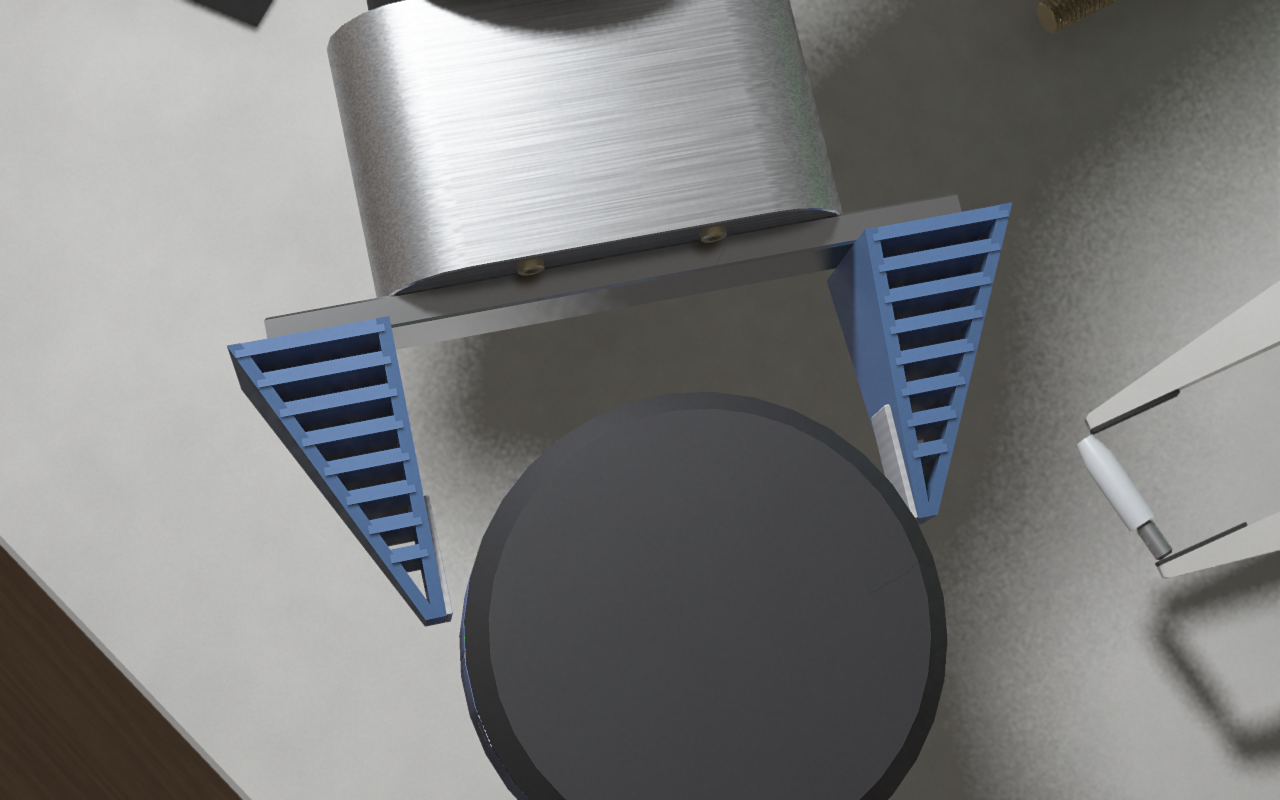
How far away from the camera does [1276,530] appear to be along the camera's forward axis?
0.561 metres

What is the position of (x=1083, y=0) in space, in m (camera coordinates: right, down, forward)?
(0.153, -0.138, 0.705)

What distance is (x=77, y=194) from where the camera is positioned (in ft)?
2.308

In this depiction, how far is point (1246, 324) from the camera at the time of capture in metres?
0.568

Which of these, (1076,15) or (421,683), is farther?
(1076,15)

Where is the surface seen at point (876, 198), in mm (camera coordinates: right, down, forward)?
(81, -69, 701)

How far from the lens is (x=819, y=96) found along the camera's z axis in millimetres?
714

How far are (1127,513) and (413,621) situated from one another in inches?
8.96

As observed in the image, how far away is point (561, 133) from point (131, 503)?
1.129 ft

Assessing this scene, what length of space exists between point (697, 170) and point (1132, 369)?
13.67 inches

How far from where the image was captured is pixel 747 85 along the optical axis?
0.375 meters

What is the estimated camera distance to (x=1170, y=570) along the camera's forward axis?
1.854 ft

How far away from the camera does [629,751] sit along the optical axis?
1.133ft

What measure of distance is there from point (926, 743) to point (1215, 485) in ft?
0.424

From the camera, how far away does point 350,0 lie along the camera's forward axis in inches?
28.67

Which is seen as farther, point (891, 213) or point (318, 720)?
point (318, 720)

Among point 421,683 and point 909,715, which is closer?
point 909,715

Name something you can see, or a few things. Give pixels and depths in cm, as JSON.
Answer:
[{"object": "can", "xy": [703, 613], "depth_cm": 35.2}]
